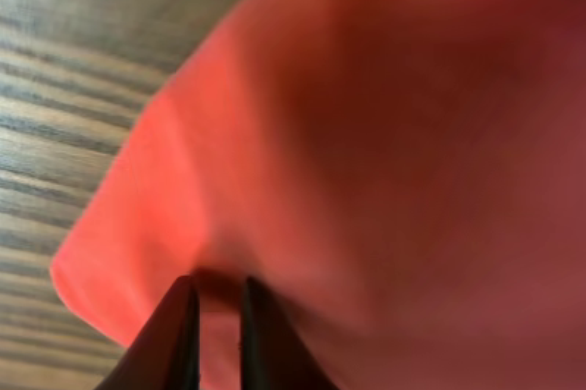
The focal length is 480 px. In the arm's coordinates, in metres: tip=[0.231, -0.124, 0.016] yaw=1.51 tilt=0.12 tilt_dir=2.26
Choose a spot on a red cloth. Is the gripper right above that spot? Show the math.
Red cloth: at (407, 151)
Spot straight below the gripper: (214, 249)
Offset right in the image ≈ 0.043 m
Offset up in the image ≈ 0.024 m
Image right, in the arm's axes = (cos(yaw), sin(yaw)) = (cos(1.51), sin(1.51)) = (0.061, 0.998)
Image up, in the arm's axes = (-sin(yaw), cos(yaw)) = (-0.998, 0.061)
Move = offset right * image right + offset up * image up = 0.043 * (0.061, 0.998) + 0.024 * (-0.998, 0.061) = (-0.021, 0.044) m
Goal = tip + move = (0.231, -0.124) + (-0.021, 0.044) = (0.210, -0.080) m
Distance to move = sqrt((-0.021)^2 + 0.044^2) = 0.049 m
Lined up (within 0.02 m)? 0.049 >= 0.02, so no
